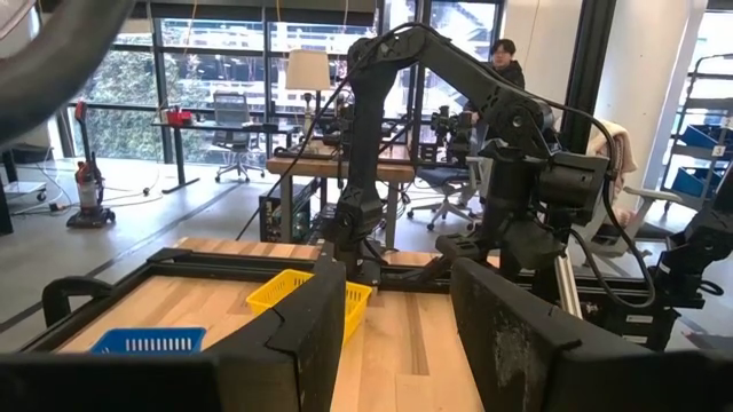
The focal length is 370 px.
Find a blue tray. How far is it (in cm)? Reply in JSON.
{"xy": [149, 341], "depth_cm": 43.2}
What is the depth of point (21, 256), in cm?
260.8
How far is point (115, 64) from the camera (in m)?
4.494
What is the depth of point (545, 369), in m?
0.061
